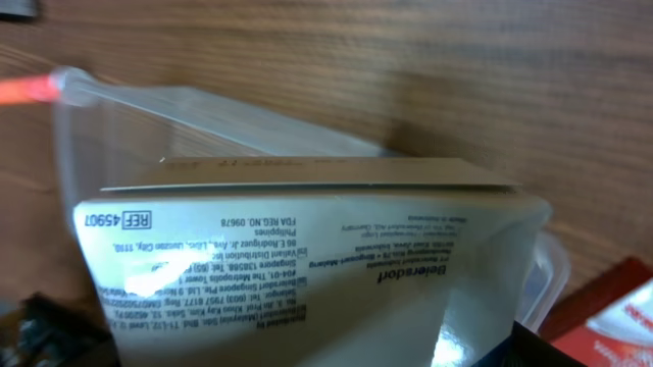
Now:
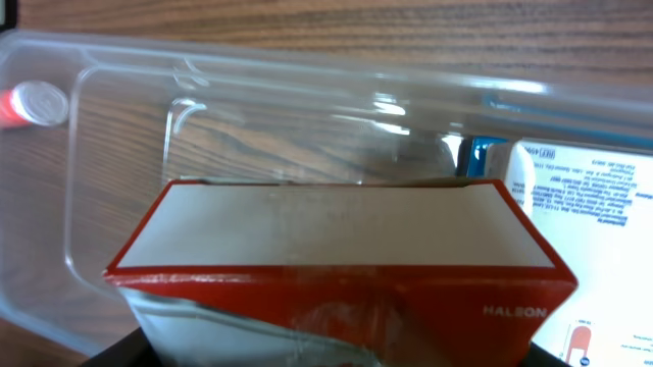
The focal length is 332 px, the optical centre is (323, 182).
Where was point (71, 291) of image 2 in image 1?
hidden
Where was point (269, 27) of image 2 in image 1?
[245, 39]
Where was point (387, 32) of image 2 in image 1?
[331, 53]
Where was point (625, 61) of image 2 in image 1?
[492, 95]
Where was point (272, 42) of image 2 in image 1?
[247, 52]
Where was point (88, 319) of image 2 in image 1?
hidden
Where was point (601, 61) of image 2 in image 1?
[477, 93]
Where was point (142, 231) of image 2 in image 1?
moved
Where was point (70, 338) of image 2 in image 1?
hidden
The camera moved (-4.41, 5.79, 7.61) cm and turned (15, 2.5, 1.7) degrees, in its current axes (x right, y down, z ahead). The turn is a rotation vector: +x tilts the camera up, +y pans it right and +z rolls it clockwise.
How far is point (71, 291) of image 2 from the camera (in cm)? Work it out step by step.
In image 1: hidden, so can't triangulate
Estimated depth: about 28.1 cm
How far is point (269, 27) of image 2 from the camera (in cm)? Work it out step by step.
In image 1: (245, 39)
Lens distortion: small
Corrected for the turn = (245, 39) rotated by (-15, -2.5, -1.7) degrees = (233, 135)
Parallax in y = 135 - 27 = 108 px
Pixels from centre = 135 - 182 = -47 px
Depth = (focal length * move down - pixels from centre * move ahead) / parallax = (332 * 5.79 - (-47) * 7.61) / 108 = (1922.28 - (-357.67)) / 108 = 2279.95 / 108 = 21.1 cm
